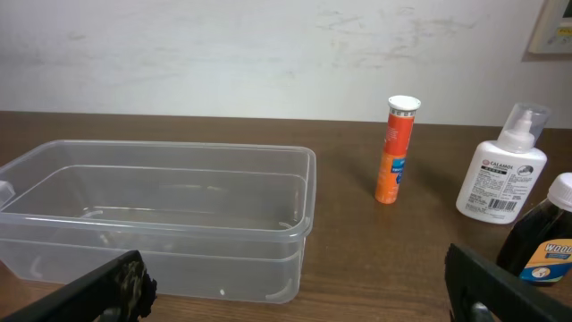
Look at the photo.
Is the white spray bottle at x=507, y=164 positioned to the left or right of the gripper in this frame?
right
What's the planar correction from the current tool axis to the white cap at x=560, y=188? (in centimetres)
22.0 right, 4.4 down
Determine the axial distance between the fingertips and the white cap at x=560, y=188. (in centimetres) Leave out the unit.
12.8
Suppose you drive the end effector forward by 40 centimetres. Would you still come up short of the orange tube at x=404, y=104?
nope
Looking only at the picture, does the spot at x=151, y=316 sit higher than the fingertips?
nope
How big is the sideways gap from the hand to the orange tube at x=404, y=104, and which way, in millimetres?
129 right
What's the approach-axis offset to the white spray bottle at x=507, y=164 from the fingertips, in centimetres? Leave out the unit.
20.2
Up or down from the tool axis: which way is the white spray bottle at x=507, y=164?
down
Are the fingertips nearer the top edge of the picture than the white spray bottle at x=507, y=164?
nope
